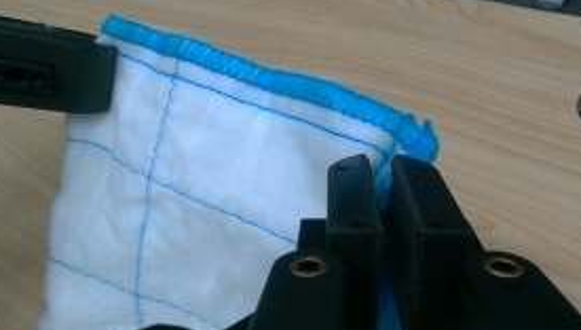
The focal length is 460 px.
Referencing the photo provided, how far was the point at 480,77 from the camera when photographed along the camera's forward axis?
0.908 ft

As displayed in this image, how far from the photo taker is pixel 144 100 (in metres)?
0.15

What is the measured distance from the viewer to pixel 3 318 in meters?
0.23

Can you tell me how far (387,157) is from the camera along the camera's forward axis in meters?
0.10

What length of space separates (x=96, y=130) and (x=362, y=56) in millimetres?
200

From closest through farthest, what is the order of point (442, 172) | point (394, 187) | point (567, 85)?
1. point (394, 187)
2. point (442, 172)
3. point (567, 85)

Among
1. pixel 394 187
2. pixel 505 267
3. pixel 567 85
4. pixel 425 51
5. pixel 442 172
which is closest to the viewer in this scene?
pixel 505 267

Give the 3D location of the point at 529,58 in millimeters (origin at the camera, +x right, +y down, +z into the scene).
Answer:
(152, -68, 280)

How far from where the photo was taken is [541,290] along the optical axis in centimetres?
6.1

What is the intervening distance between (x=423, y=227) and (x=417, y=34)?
0.27 metres

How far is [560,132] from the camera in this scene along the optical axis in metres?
0.24

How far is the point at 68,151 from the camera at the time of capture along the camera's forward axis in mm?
169

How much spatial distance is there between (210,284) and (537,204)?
6.42 inches

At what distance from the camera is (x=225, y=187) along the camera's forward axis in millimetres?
124

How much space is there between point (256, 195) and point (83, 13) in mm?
374

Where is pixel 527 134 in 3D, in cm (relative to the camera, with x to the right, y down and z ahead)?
(13.0, -1.7, 24.1)

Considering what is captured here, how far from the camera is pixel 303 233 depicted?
0.09 m

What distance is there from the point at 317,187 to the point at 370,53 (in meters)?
0.22

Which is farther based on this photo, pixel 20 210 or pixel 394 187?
pixel 20 210

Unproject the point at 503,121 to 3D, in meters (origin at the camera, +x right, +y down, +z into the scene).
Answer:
(0.121, -0.025, 0.250)

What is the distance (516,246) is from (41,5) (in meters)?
0.45

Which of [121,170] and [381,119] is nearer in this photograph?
[381,119]

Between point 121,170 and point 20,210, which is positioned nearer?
point 121,170
